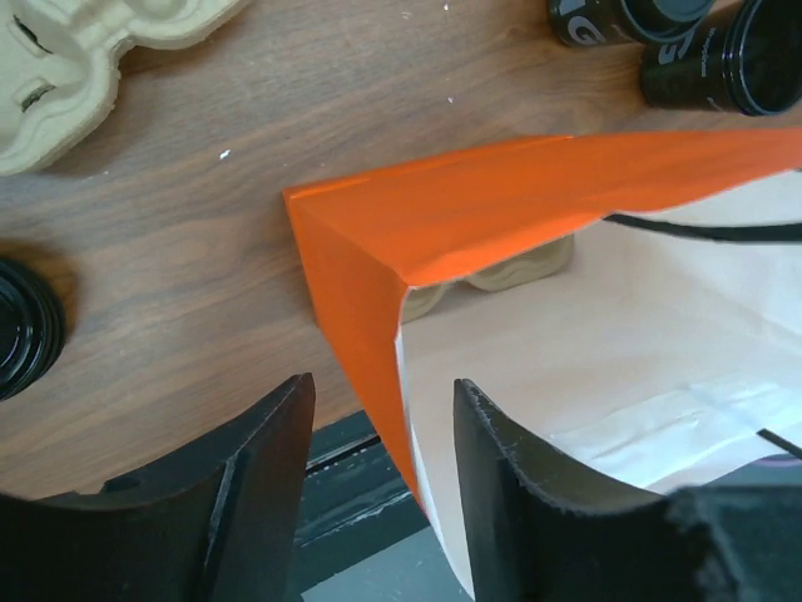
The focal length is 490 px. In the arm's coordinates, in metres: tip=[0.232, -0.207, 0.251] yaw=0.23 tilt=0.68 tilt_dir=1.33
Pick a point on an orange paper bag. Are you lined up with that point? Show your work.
Orange paper bag: pixel (644, 358)
Where the gripper would land if lowered vertically: (284, 262)
Offset right in the picture ≈ 0.186 m
Offset up in the picture ≈ -0.039 m
Picture right, in the arm's axes = (cos(yaw), sin(yaw)) = (cos(0.23), sin(0.23)) = (0.974, 0.228)
Picture up, in the arm's axes = (-sin(yaw), cos(yaw)) = (-0.228, 0.974)
Move = offset right * picture right + offset up * picture up = 0.186 * (0.974, 0.228) + (-0.039) * (-0.228, 0.974) = (0.190, 0.004) m
New position = tip + move = (0.232, -0.207) + (0.190, 0.004) = (0.422, -0.203) m
Distance to move = sqrt(0.190^2 + 0.004^2) = 0.190 m
Lined up (within 0.02 m)? 0.190 >= 0.02, so no
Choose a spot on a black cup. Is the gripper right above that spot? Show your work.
Black cup: pixel (580, 21)
Where the gripper would land if lowered vertically: (284, 262)
Offset right in the picture ≈ 0.213 m
Offset up in the picture ≈ 0.174 m
Picture right, in the arm's axes = (cos(yaw), sin(yaw)) = (cos(0.23), sin(0.23)) = (0.974, 0.228)
Picture up, in the arm's axes = (-sin(yaw), cos(yaw)) = (-0.228, 0.974)
Move = offset right * picture right + offset up * picture up = 0.213 * (0.974, 0.228) + 0.174 * (-0.228, 0.974) = (0.168, 0.218) m
New position = tip + move = (0.232, -0.207) + (0.168, 0.218) = (0.400, 0.011) m
Distance to move = sqrt(0.168^2 + 0.218^2) = 0.275 m
Lined up (within 0.02 m)? 0.275 >= 0.02, so no
